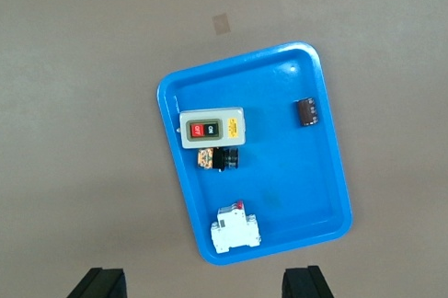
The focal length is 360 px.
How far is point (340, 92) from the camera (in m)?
0.589
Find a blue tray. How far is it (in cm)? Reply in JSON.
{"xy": [289, 179], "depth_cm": 61.2}
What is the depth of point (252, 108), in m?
0.595
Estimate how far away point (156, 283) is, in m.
0.648
